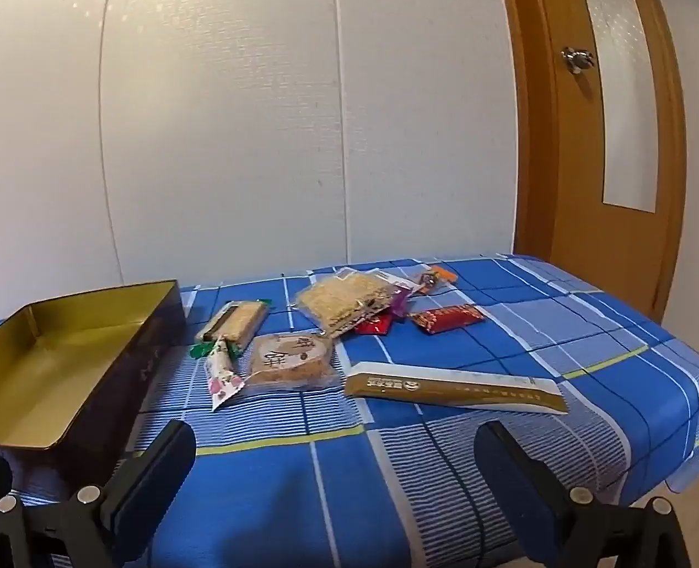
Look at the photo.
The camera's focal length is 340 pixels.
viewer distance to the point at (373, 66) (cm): 48
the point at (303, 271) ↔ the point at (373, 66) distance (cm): 36
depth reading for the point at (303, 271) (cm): 51
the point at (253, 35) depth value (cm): 41
